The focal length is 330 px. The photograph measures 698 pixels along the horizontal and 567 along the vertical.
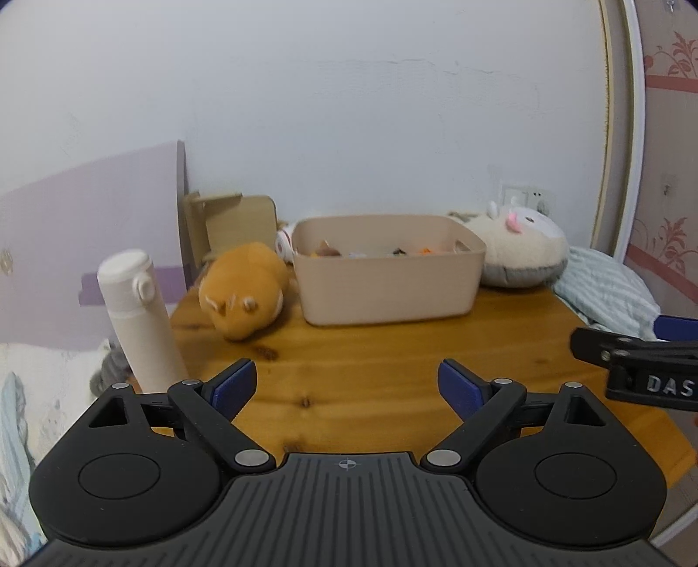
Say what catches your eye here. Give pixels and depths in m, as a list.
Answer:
- wooden table (371,379): 0.393 m
- beige plastic bin (387,278): 0.443 m
- cream plush (518,251): 0.518 m
- white bottle (137,318): 0.280 m
- orange hamster plush (243,296): 0.420 m

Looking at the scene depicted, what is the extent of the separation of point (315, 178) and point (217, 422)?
71.4 cm

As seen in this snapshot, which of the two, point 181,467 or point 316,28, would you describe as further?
point 316,28

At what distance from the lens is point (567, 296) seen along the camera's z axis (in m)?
0.592

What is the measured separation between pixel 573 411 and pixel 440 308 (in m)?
0.414

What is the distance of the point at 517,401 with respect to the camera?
0.270ft

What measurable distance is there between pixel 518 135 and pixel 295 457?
0.886 m

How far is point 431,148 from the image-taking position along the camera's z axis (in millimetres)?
708

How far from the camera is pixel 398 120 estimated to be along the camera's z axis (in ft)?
2.214

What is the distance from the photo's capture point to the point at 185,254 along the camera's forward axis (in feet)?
2.260

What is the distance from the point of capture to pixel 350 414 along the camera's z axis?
34.3 centimetres

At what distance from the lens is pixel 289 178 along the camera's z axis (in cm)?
72.2

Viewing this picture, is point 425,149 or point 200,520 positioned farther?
point 425,149

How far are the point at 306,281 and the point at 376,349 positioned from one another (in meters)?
0.134

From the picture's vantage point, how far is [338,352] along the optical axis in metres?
0.441

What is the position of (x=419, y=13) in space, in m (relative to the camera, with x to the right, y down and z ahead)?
(0.167, -0.641, 0.548)

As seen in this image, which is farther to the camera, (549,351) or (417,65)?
(417,65)

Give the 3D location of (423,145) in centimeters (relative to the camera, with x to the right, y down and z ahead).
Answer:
(17.7, -33.5, 70.5)
